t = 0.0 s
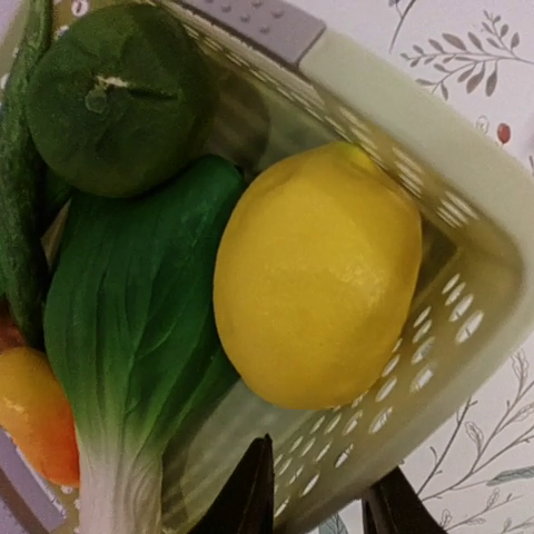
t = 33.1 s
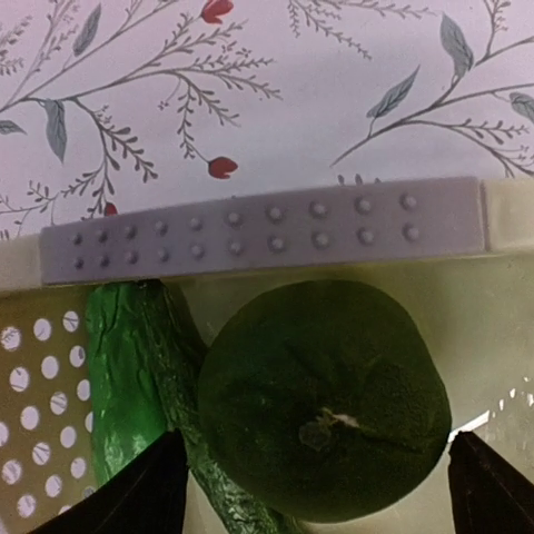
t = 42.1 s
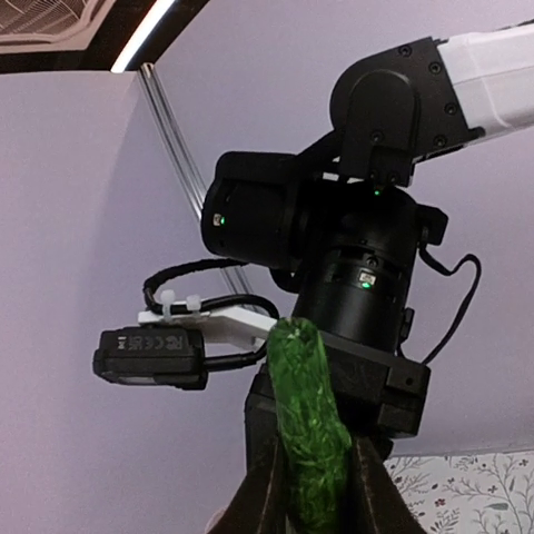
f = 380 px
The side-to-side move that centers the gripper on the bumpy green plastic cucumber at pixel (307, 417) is 0.1 inches left.
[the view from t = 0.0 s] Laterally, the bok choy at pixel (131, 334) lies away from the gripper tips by 2.6 inches left.
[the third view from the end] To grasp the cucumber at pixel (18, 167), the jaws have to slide left.
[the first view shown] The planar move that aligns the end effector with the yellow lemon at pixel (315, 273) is 0.0 inches left and 1.8 inches up.
